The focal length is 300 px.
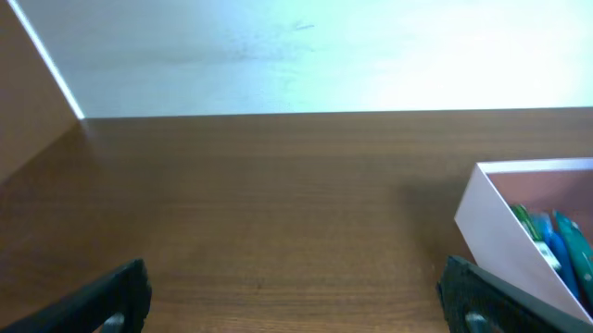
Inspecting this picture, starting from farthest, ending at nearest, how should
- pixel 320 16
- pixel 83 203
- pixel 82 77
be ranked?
1. pixel 82 77
2. pixel 320 16
3. pixel 83 203

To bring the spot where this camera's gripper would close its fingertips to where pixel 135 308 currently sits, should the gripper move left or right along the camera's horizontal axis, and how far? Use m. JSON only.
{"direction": "left", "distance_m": 0.046}

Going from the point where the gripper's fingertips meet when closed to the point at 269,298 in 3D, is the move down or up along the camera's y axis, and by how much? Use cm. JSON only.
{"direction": "down", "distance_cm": 10.6}

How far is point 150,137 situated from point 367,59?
44.8cm

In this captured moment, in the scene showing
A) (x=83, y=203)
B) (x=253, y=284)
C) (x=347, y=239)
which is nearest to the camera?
(x=253, y=284)

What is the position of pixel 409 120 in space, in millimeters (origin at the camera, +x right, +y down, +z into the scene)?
(215, -90, 578)

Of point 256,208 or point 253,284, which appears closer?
point 253,284

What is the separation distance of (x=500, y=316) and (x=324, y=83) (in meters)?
0.560

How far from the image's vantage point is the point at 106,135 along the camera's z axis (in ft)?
2.030

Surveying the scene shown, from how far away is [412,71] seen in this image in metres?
0.565

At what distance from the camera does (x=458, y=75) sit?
0.562m

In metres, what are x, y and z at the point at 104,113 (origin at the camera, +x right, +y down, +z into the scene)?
(-0.436, -0.122, 0.674)

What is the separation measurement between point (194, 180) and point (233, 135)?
13.5cm

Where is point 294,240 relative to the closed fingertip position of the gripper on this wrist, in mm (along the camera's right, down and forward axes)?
(-3, 59, 281)

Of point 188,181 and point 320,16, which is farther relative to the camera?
point 320,16

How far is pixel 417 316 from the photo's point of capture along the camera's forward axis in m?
0.294

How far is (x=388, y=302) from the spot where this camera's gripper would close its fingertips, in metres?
0.254

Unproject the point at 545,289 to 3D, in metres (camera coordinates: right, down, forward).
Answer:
(0.188, 0.094, 0.226)

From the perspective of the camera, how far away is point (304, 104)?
0.622 m

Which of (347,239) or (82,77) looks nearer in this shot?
(347,239)

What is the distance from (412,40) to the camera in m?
0.531

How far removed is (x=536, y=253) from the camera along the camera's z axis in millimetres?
235

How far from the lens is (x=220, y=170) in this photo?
0.498 meters

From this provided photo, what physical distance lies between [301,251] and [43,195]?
438mm

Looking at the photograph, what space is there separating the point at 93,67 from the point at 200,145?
28.9 centimetres

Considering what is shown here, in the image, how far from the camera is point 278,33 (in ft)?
1.770

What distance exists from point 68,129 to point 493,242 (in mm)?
798
